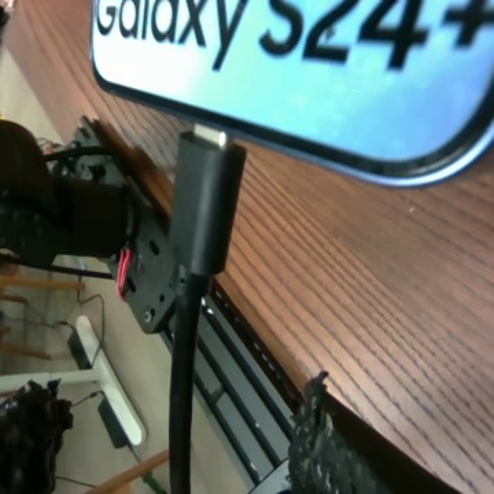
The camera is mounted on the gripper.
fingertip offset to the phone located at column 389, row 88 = Right by 1.9 centimeters, then up by 6.7 centimeters, then back by 3.0 centimeters
